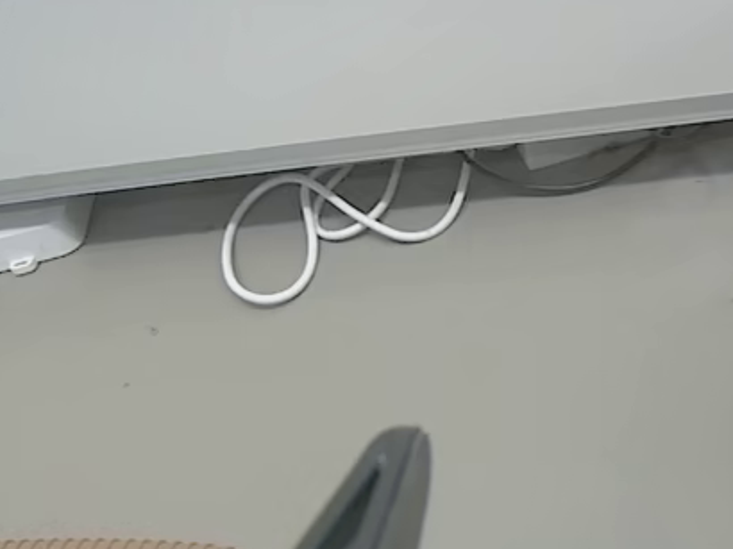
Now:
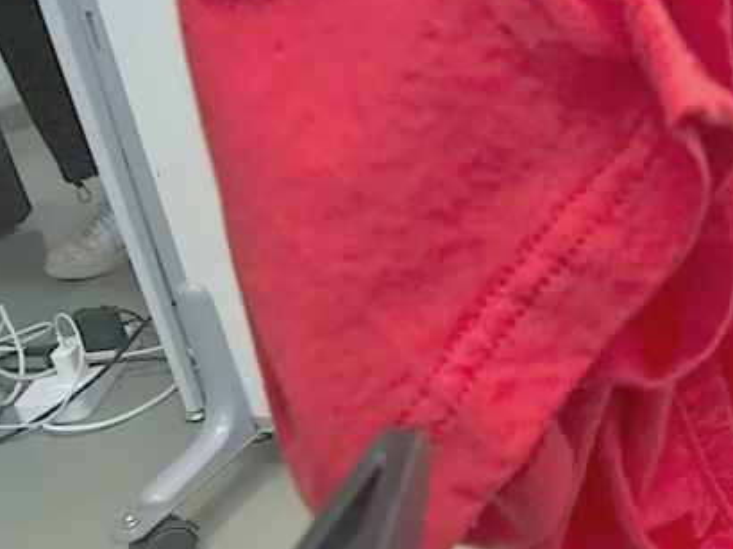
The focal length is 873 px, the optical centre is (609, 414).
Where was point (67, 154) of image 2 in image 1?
out of view
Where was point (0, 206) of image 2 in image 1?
out of view
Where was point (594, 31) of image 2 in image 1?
out of view
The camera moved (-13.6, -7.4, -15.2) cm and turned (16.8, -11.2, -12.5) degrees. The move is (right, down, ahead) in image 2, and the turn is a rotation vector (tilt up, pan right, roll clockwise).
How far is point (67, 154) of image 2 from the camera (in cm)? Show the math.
Match in image 1: out of view, so can't triangulate
Depth: about 160.0 cm
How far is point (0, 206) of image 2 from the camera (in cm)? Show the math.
Match in image 1: out of view, so can't triangulate
Depth: about 200.7 cm
